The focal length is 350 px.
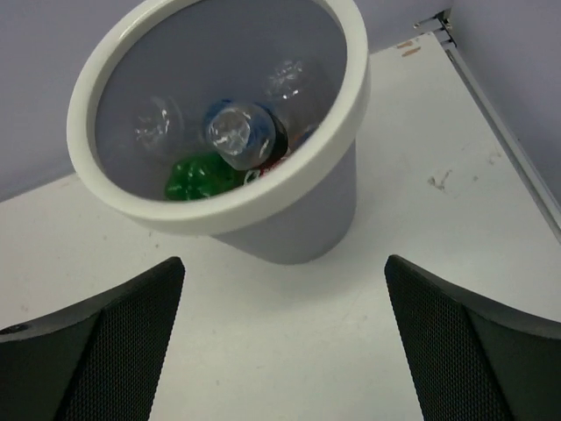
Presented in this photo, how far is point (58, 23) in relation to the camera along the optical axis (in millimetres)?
447

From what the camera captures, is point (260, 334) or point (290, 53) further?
point (260, 334)

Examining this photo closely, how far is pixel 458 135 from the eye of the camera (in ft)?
1.613

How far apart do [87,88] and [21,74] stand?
30.1cm

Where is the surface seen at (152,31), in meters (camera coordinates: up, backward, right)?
(0.176, -0.324, -0.128)

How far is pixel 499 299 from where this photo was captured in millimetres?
409

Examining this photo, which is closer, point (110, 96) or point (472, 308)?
point (472, 308)

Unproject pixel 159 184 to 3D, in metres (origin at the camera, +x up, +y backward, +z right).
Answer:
(0.033, -0.359, -0.134)

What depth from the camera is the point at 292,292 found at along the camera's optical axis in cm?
47.7

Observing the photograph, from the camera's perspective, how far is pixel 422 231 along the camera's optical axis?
18.11 inches

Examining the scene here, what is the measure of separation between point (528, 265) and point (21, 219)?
84.7 centimetres

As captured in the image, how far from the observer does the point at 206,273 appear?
1.705 feet

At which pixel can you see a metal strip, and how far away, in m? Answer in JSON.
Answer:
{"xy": [500, 132], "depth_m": 0.493}

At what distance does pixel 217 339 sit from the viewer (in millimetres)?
481

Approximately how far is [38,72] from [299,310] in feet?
1.671

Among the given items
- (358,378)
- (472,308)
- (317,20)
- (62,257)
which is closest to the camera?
(472,308)

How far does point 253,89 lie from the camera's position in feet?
1.349

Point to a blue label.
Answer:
(242,132)

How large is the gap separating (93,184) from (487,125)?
499 millimetres
